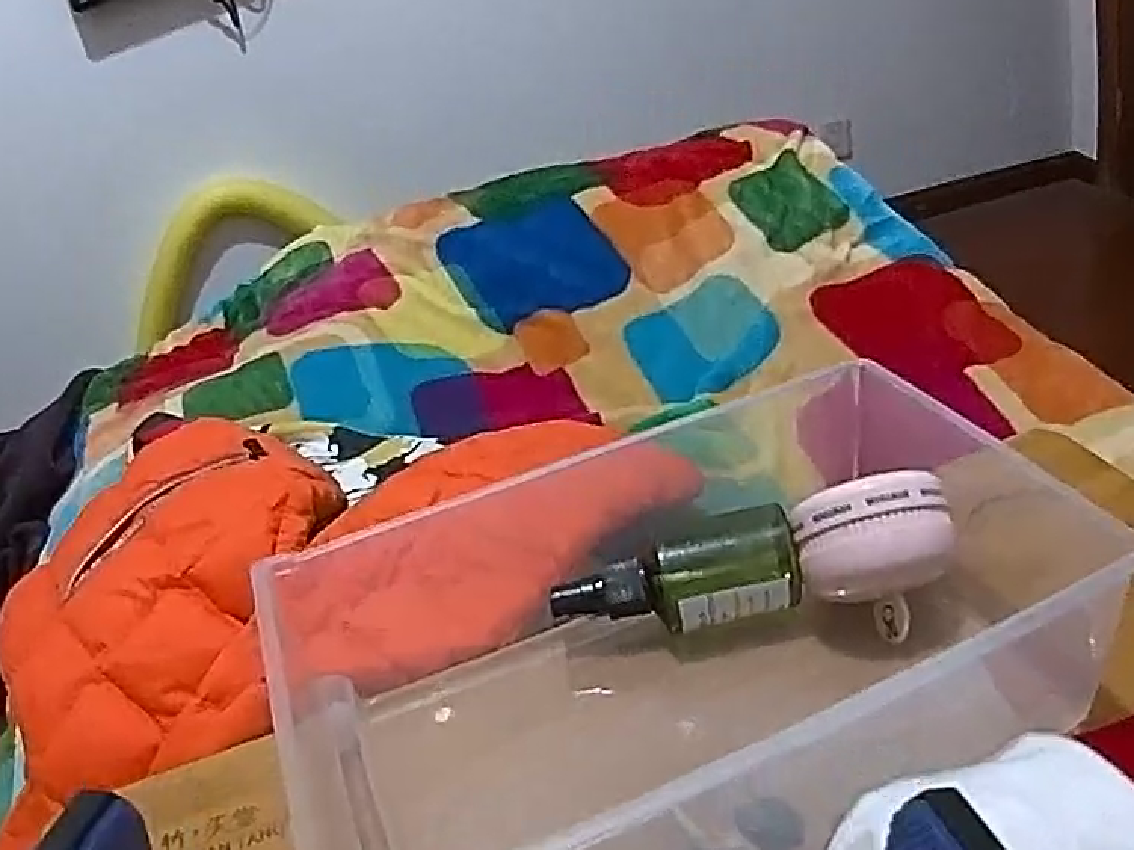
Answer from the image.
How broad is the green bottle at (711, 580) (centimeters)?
I'd put it at 3.4 centimeters.
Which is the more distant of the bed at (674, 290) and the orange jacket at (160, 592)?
The bed, I'd say.
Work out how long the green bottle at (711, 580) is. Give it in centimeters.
9.5 centimeters.
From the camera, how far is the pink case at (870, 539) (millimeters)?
The pink case at (870, 539) sits about 303 millimeters away.
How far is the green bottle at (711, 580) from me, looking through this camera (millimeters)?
The camera is 334 millimeters from the green bottle at (711, 580).
